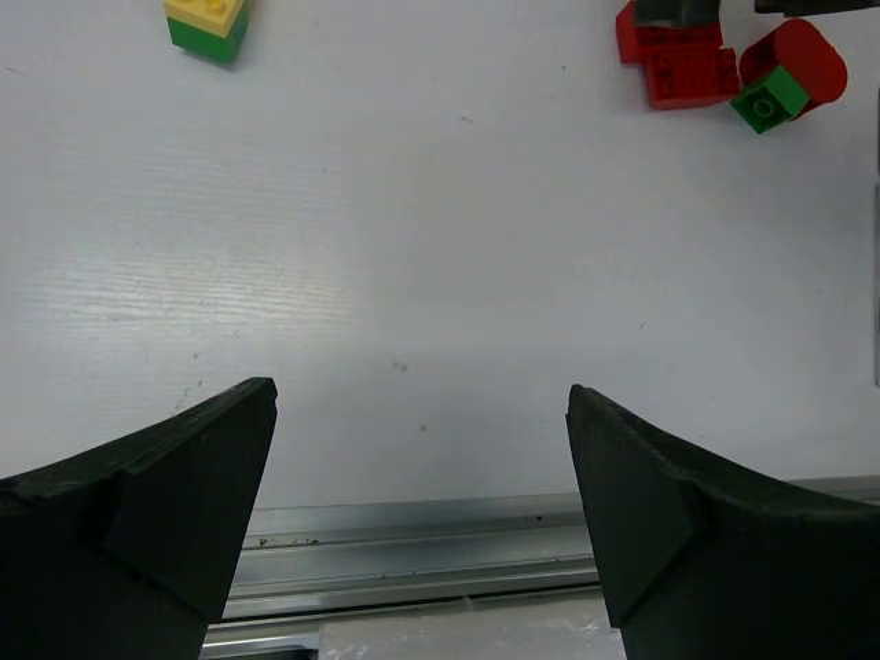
**Question:** Fingers closer to the green lego seen at column 772, row 102 or the yellow lego seen at column 202, row 19?
**Answer:** The yellow lego

